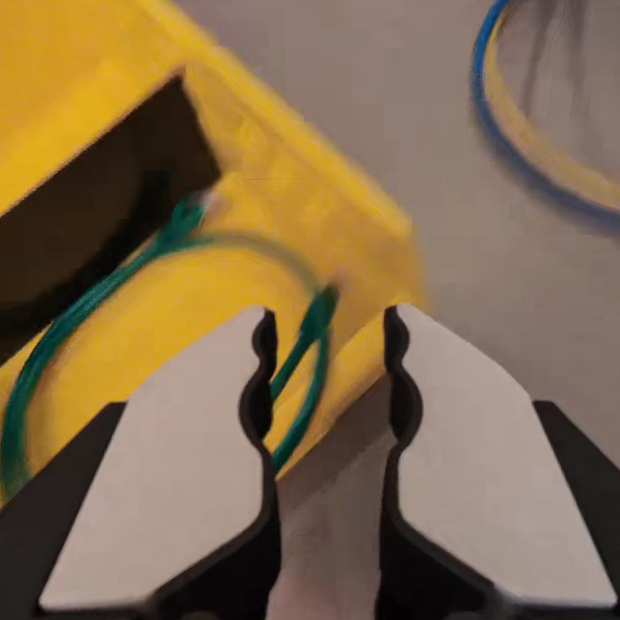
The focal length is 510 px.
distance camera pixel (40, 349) 0.276 metres
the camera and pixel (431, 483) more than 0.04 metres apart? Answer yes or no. yes
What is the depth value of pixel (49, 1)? 0.310 metres
